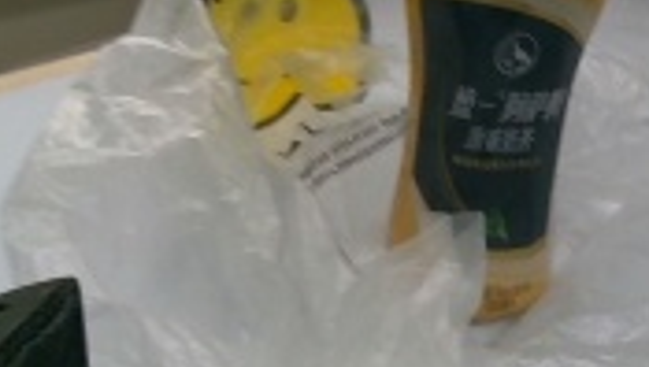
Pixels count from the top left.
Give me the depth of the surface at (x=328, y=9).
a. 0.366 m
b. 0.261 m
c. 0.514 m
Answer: a. 0.366 m
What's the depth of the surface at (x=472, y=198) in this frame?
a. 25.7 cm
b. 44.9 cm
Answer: a. 25.7 cm
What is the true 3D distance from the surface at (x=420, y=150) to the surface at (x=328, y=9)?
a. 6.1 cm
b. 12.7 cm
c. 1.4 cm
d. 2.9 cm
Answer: b. 12.7 cm
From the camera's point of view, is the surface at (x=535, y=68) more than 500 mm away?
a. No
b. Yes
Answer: a. No
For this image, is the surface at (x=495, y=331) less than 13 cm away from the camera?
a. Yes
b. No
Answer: b. No
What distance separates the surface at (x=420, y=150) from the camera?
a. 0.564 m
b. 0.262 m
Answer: b. 0.262 m
